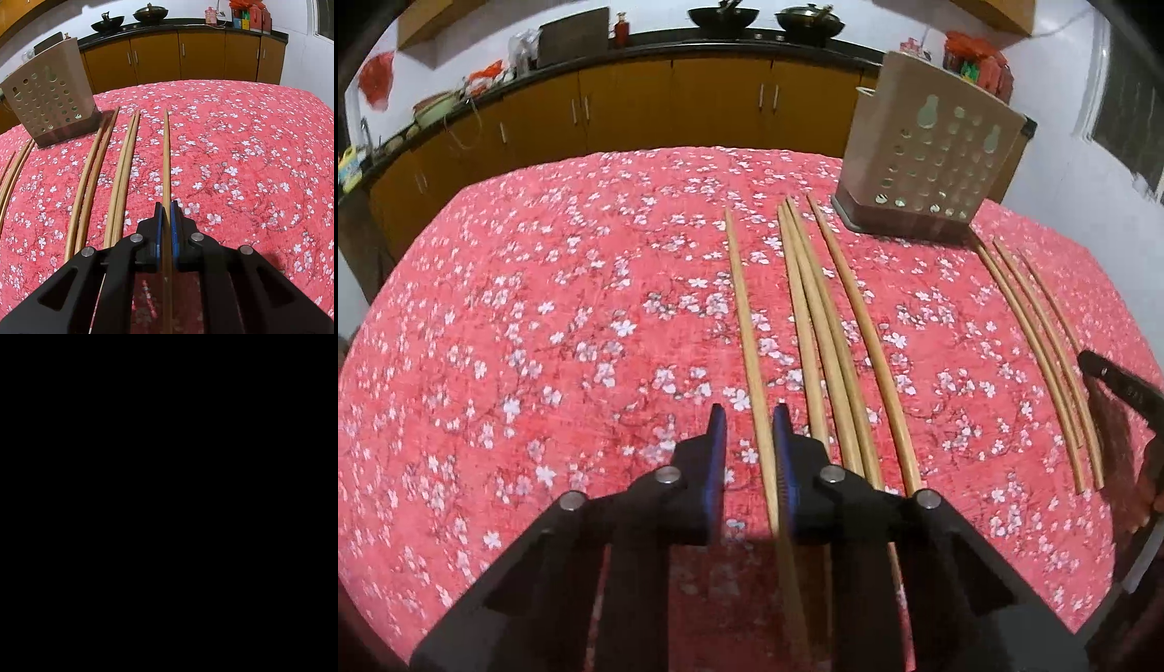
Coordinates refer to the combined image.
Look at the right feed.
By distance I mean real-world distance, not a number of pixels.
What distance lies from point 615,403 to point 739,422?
5.5 cm

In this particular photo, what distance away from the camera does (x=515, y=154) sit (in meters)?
0.94

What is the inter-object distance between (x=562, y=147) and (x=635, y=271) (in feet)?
4.38

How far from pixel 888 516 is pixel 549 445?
0.13 metres

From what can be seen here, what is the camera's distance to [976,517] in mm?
102

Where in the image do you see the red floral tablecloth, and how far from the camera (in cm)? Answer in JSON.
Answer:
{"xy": [545, 310], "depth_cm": 15.5}

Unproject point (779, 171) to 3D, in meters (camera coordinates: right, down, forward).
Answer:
(0.029, -0.160, 0.277)

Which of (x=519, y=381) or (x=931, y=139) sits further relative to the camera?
(x=931, y=139)

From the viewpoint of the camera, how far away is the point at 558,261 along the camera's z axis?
180 mm

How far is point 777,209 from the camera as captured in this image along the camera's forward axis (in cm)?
23.2

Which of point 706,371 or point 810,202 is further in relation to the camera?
point 810,202

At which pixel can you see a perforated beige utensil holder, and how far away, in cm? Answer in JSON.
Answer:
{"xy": [931, 155], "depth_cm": 16.9}

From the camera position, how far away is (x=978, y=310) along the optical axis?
0.19m

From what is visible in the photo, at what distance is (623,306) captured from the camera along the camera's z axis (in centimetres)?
16.1

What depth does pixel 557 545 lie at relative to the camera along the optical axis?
48 millimetres

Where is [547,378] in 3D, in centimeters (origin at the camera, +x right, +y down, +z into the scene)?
(-9.8, 2.0, 13.0)

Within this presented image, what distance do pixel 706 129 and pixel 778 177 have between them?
3.549ft

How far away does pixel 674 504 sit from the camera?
0.07m

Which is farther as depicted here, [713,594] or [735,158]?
[735,158]
